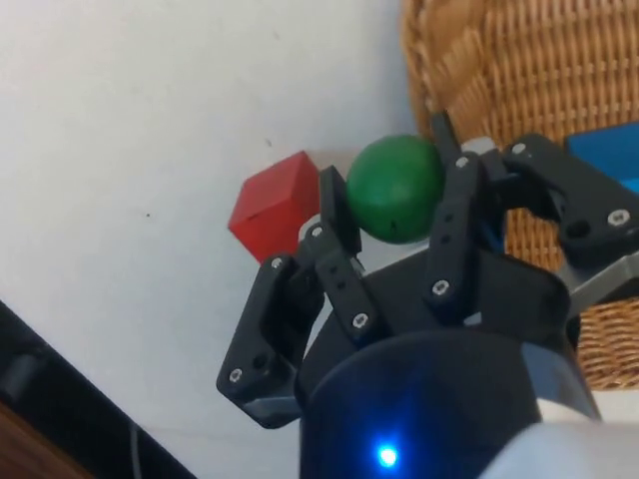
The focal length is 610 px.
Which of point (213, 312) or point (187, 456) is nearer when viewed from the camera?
point (213, 312)

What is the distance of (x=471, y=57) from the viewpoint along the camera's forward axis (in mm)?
305

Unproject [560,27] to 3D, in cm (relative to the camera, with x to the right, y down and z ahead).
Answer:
(11.6, -10.8, 29.6)

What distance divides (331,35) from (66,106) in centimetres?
17.5

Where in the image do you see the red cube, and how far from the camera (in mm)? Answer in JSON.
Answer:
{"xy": [272, 212], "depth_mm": 353}

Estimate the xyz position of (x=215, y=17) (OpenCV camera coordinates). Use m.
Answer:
(-0.058, -0.127, 0.333)

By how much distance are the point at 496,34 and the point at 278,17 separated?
0.114 m

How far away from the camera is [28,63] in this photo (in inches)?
14.39

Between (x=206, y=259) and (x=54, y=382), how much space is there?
301 mm

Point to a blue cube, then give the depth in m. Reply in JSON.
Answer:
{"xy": [609, 161], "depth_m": 0.305}

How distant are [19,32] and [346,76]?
191mm

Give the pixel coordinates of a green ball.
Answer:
[396,187]

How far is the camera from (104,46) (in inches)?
13.86

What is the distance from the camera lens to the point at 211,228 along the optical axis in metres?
0.436

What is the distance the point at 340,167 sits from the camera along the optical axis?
386mm

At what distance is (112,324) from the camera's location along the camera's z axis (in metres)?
0.526

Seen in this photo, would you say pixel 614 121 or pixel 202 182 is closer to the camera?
pixel 614 121

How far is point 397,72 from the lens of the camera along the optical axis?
1.114 ft

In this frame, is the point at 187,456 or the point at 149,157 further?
the point at 187,456

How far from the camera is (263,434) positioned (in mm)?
615
